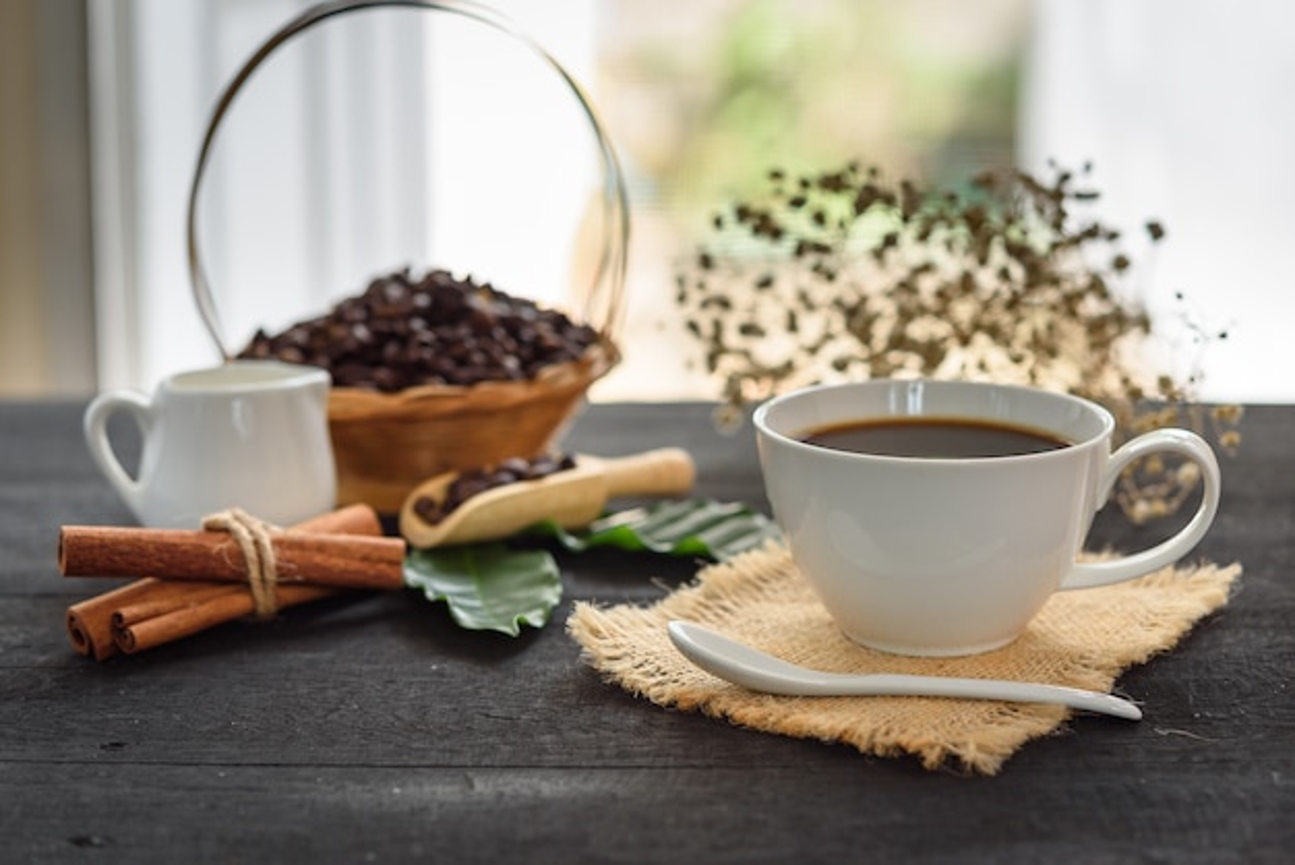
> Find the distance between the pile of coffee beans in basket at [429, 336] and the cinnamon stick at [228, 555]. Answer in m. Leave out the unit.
0.150
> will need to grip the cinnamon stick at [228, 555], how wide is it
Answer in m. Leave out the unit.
0.013
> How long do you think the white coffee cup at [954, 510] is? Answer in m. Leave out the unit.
0.111
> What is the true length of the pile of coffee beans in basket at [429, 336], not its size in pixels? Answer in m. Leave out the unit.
0.116
